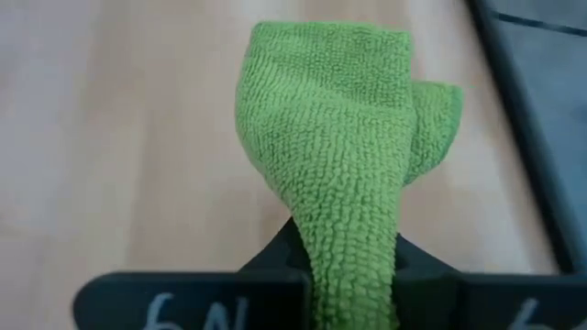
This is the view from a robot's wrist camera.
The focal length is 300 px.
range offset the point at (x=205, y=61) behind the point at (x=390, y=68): 16.5 cm
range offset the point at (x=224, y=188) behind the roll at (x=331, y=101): 13.5 cm
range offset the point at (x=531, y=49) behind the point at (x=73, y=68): 18.6 cm
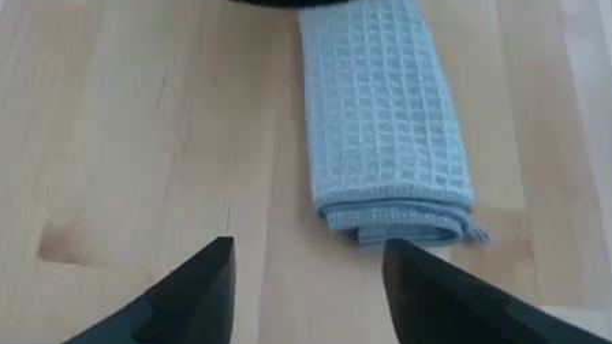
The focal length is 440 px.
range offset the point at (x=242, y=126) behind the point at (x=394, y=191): 3.5 cm
